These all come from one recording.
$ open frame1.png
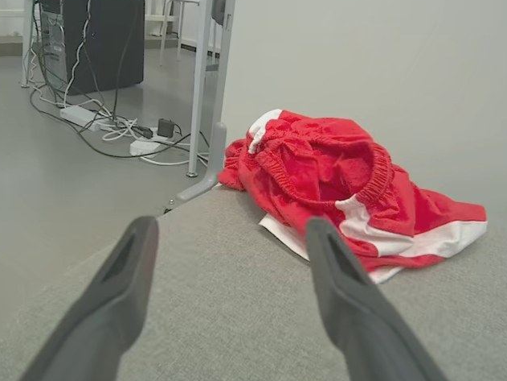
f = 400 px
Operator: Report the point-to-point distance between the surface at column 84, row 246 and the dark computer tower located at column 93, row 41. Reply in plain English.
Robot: Estimated: 123.9 centimetres.
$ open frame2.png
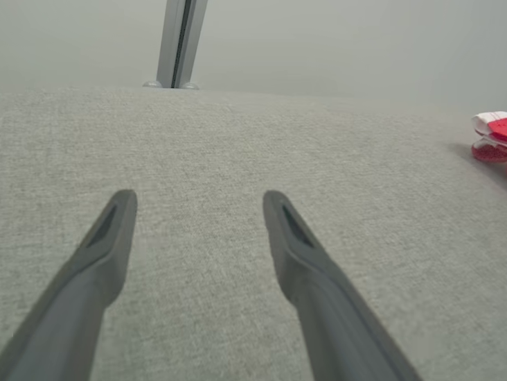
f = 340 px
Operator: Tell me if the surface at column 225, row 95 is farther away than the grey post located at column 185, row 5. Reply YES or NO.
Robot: NO.
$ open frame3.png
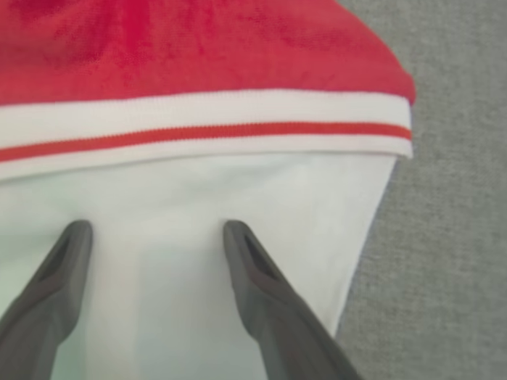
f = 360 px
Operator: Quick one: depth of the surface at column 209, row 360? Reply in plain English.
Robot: I'd say 8.7 centimetres.
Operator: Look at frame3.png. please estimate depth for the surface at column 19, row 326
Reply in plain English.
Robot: Estimated at 5.8 centimetres.
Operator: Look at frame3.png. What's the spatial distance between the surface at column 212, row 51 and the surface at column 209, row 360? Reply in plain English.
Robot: Looks like 8.0 centimetres.
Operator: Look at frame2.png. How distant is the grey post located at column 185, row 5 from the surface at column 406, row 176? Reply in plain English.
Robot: Roughly 44.4 centimetres.
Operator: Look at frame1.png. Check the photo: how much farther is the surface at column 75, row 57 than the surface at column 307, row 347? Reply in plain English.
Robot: About 151.7 centimetres.
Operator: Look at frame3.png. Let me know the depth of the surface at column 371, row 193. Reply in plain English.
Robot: I'd estimate 10.8 centimetres.
